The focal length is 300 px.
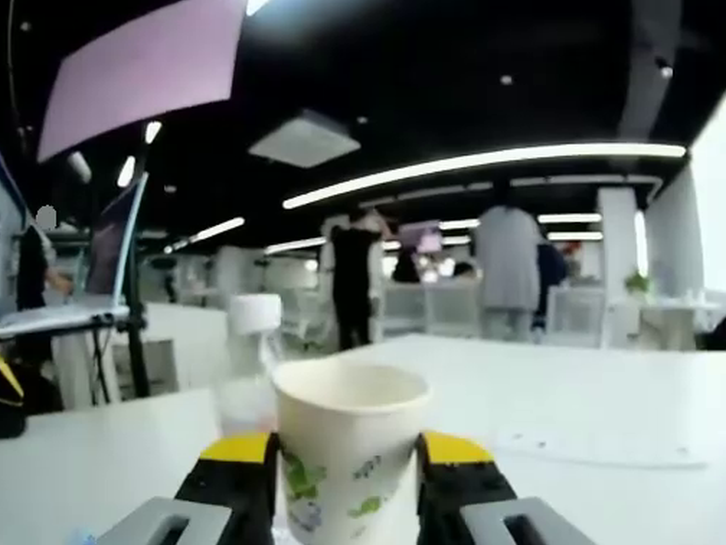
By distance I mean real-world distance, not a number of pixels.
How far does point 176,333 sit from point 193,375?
11.08 inches

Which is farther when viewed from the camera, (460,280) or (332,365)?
(460,280)

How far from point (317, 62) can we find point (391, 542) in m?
2.87

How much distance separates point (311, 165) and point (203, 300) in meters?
2.84

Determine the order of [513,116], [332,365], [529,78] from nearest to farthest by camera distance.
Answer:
1. [332,365]
2. [529,78]
3. [513,116]

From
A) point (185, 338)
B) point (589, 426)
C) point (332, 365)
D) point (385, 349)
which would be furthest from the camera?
point (185, 338)

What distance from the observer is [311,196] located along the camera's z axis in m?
5.08

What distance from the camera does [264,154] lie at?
10.840ft

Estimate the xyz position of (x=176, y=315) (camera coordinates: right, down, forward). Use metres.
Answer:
(-1.114, 0.237, 1.570)

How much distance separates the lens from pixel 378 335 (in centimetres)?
262.4

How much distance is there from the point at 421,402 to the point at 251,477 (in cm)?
6.2

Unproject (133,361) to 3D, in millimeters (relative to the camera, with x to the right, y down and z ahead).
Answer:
(-511, 188, 517)

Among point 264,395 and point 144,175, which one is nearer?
point 264,395

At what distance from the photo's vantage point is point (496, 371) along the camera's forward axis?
22.16 inches

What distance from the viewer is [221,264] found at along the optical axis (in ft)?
15.78

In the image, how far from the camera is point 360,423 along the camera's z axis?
3.45 inches

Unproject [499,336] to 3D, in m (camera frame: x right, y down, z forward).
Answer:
(0.949, 0.425, 1.935)

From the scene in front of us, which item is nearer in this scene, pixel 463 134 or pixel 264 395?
pixel 264 395

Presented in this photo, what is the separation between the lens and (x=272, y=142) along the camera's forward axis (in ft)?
9.97

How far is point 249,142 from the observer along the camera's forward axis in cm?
315.1

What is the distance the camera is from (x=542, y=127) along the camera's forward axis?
9.260ft

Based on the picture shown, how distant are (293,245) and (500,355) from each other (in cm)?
483.4

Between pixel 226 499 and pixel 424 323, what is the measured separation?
8.325ft
